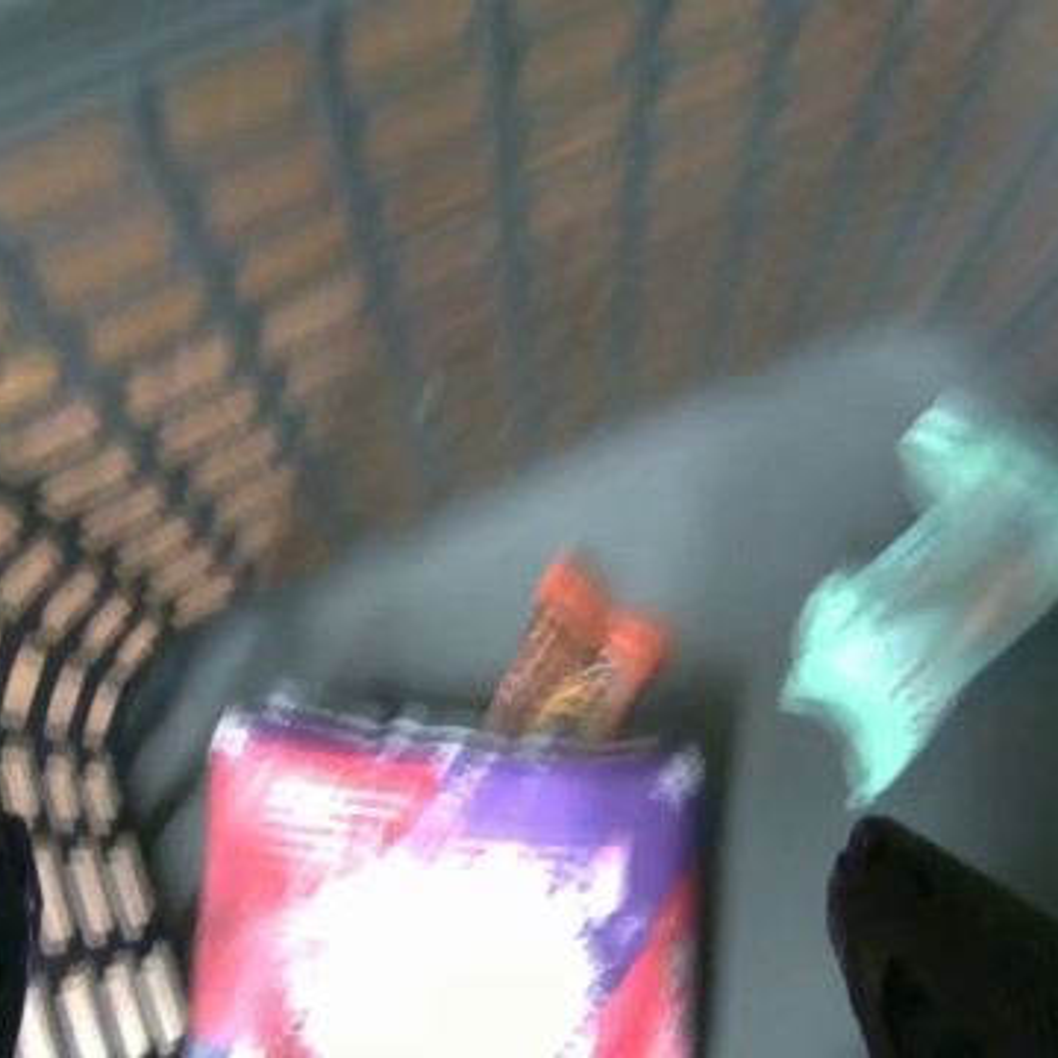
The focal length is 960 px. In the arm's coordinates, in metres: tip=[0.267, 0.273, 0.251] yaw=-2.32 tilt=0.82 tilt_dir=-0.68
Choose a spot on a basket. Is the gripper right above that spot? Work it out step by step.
Basket: at (101, 348)
Going straight down, the gripper lands at: (473, 881)
Gap right in the image ≈ -0.080 m
Gap up in the image ≈ 0.113 m
Image right, in the arm's axes = (cos(yaw), sin(yaw)) = (cos(-2.32), sin(-2.32)) = (-0.681, -0.732)
Image up, in the arm's axes = (-sin(yaw), cos(yaw)) = (0.732, -0.681)
Move = gap right × image right + gap up × image up = -0.080 × (-0.681, -0.732) + 0.113 × (0.732, -0.681) = (0.137, -0.018) m
New position = tip + move = (0.267, 0.273) + (0.137, -0.018) = (0.404, 0.255) m
Length of the move = √(0.137² + (-0.018)²) = 0.138 m
Lined up (within 0.02 m)? 0.138 ≥ 0.02, so no
